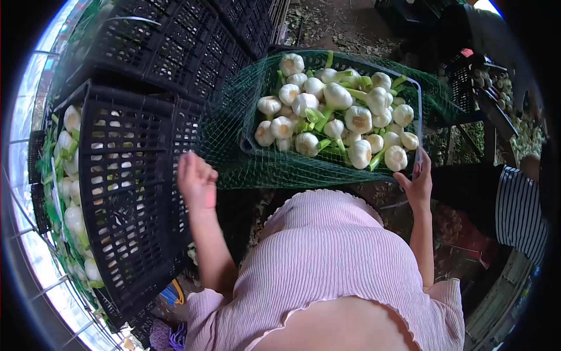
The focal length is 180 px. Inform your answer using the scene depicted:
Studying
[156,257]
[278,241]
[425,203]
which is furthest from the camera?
[156,257]

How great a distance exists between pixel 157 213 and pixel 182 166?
0.16 metres

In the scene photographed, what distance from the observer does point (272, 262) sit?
0.21m

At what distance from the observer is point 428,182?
275 mm

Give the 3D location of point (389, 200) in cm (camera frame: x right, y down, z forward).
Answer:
(91.2, 15.5, 126.9)

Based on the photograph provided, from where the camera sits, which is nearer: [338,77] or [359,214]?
[359,214]

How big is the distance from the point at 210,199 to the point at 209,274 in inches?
5.81

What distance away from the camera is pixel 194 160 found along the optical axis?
296 mm

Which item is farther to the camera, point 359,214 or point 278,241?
point 359,214

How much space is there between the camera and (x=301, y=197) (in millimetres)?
408

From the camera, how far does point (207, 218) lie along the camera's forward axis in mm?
302

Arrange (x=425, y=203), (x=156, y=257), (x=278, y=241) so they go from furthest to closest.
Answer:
(x=156, y=257)
(x=425, y=203)
(x=278, y=241)

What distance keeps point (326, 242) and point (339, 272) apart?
4.6 centimetres

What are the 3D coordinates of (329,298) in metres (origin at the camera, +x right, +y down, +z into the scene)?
(0.055, 0.125, 0.159)

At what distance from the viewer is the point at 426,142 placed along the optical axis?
1.10 metres

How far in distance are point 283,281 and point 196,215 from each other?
0.615 ft

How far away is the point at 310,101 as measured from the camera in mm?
362

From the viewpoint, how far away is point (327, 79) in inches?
15.28

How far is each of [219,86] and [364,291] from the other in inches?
37.52

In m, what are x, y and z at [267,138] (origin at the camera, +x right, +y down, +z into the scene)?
(-0.023, -0.102, 0.424)

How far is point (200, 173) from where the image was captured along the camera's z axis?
301 millimetres

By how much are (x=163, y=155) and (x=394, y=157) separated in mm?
521
